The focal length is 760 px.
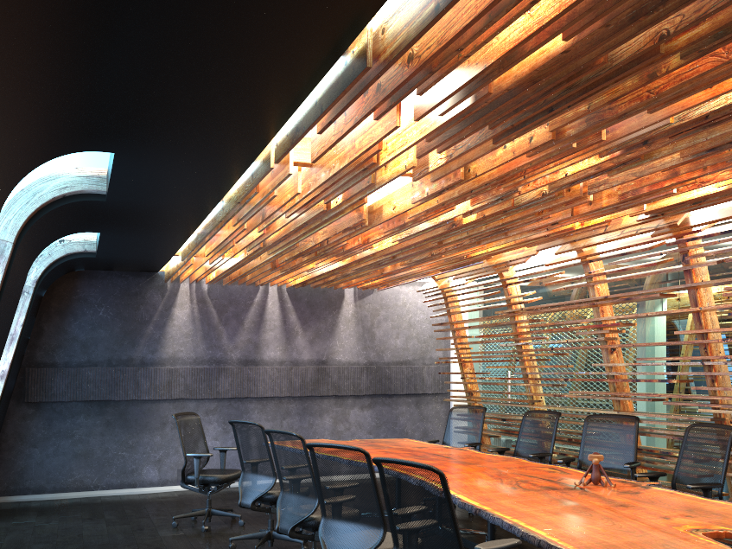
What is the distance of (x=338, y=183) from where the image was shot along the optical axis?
5387 mm

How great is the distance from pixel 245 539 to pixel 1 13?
5644 mm

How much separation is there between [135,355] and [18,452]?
1834 mm

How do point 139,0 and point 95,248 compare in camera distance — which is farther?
point 95,248

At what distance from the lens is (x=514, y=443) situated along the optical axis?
443 inches

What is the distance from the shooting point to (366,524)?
4.83 m

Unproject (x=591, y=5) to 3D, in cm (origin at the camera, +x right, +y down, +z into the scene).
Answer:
(85, -100, 272)

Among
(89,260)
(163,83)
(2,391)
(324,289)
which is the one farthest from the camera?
(324,289)

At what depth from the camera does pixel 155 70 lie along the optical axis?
3.67 metres

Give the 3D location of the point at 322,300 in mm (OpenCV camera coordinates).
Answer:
(-675, 390, 12053)

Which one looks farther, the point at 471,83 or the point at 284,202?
the point at 284,202

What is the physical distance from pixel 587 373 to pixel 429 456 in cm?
185

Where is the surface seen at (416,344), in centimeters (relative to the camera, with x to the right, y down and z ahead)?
(83, 112, 1255)

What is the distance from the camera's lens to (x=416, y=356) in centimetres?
1252

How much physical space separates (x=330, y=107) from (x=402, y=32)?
79 centimetres

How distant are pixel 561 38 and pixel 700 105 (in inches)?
46.8

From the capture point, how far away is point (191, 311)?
11.3 m

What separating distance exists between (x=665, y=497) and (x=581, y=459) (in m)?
2.45

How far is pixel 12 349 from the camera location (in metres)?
8.95

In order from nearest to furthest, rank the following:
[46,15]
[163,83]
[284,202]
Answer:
[46,15]
[163,83]
[284,202]

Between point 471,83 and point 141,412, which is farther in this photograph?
point 141,412

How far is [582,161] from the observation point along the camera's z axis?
16.1 ft

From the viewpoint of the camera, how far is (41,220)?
250 inches
